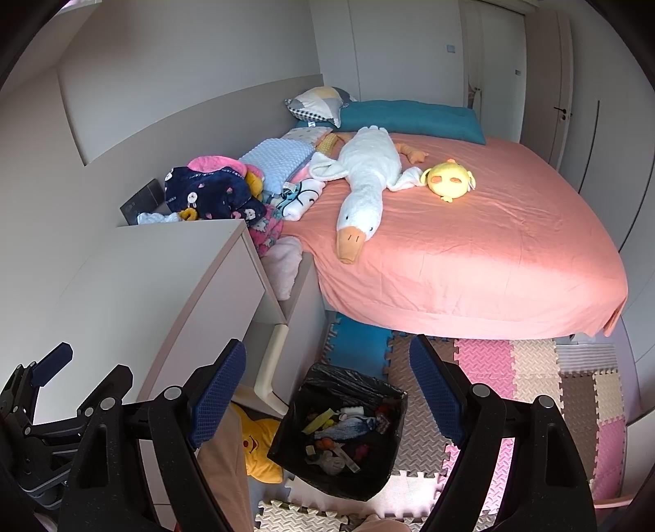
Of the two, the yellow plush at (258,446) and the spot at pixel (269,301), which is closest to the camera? The spot at pixel (269,301)
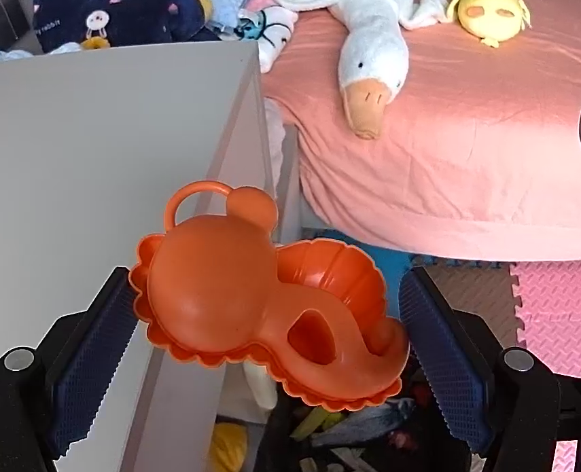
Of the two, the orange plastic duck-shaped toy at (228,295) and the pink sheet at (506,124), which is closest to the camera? The orange plastic duck-shaped toy
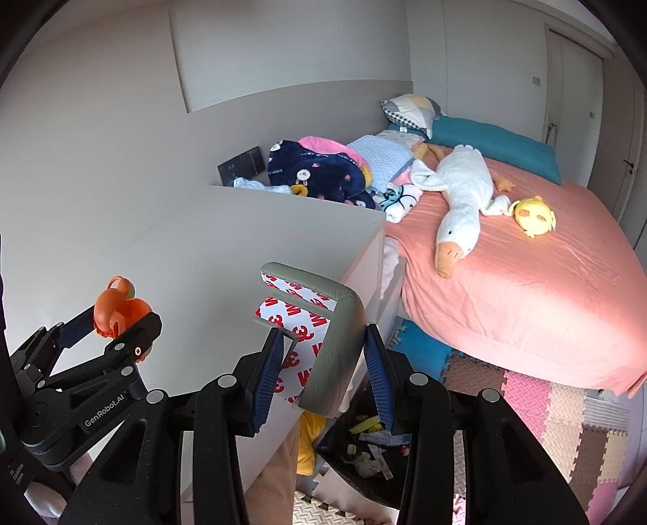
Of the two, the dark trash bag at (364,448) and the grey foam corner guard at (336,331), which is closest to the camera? The grey foam corner guard
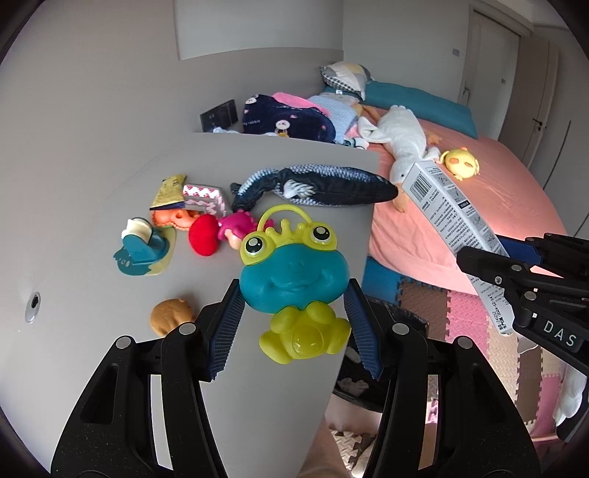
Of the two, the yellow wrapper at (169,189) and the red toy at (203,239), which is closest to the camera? The red toy
